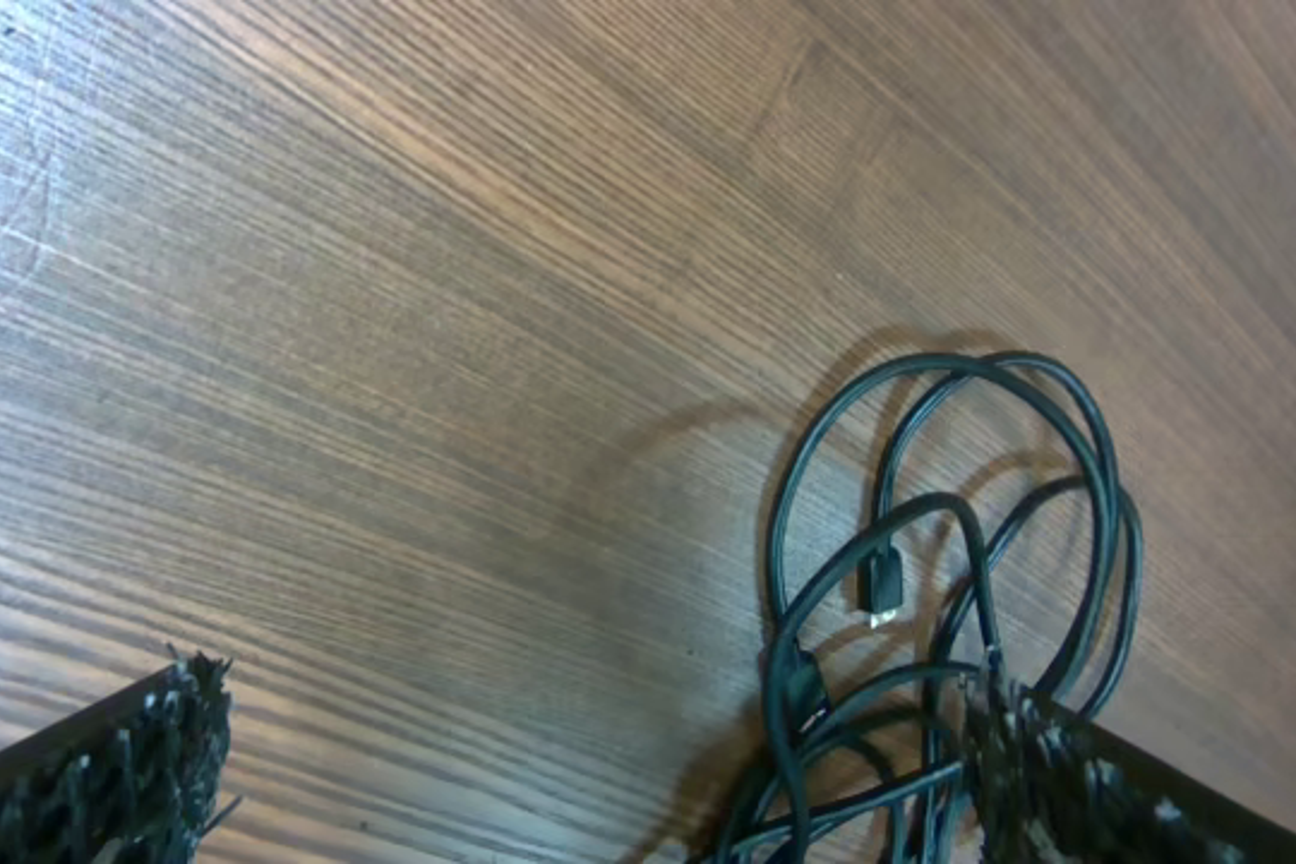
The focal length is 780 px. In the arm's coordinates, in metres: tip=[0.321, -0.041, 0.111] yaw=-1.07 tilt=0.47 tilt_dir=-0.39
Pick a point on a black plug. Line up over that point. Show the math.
Black plug: at (879, 574)
Going straight down, the gripper lands at: (432, 487)
Error right in the picture: about 0.154 m
Error up in the picture: about -0.043 m
Picture right, in the arm's axes = (cos(yaw), sin(yaw)) = (cos(-1.07), sin(-1.07)) = (0.480, -0.877)
Picture up, in the arm's axes = (-sin(yaw), cos(yaw)) = (0.877, 0.480)
Move = error right * picture right + error up * picture up = 0.154 * (0.480, -0.877) + (-0.043) * (0.877, 0.480) = (0.036, -0.156) m
New position = tip + move = (0.321, -0.041) + (0.036, -0.156) = (0.357, -0.197) m
Length of the move = sqrt(0.036^2 + (-0.156)^2) = 0.160 m
Already lined up (within 0.02 m)? 0.160 >= 0.02, so no
